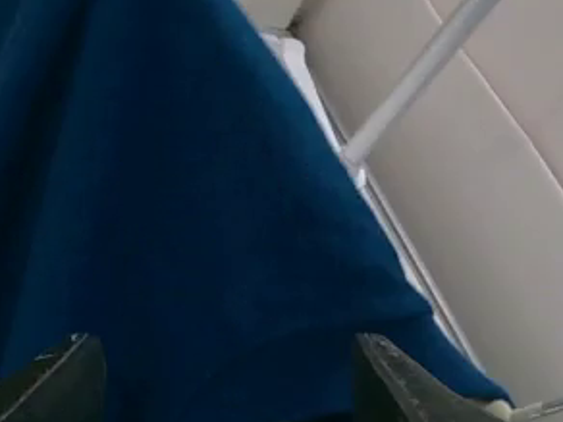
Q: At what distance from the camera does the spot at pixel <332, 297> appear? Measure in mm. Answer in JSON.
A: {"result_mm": 188}
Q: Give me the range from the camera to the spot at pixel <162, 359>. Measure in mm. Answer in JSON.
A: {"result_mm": 208}
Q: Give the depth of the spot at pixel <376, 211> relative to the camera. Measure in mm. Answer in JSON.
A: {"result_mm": 828}
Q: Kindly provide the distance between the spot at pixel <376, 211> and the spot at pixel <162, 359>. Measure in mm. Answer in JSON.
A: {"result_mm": 637}
